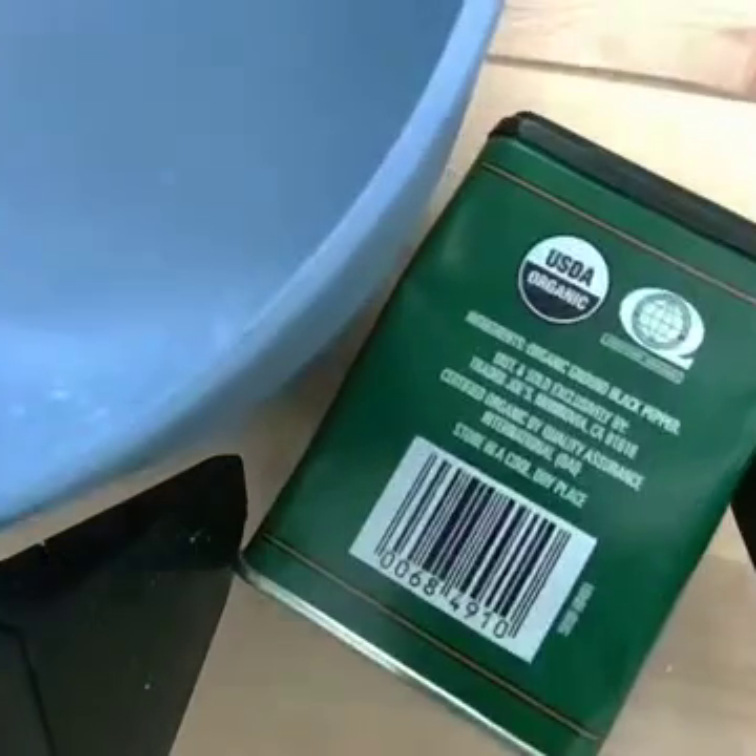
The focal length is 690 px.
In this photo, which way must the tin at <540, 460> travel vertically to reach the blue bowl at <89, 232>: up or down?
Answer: up
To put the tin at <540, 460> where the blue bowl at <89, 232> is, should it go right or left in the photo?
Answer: left
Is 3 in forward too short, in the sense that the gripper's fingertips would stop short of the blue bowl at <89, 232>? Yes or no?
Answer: No.
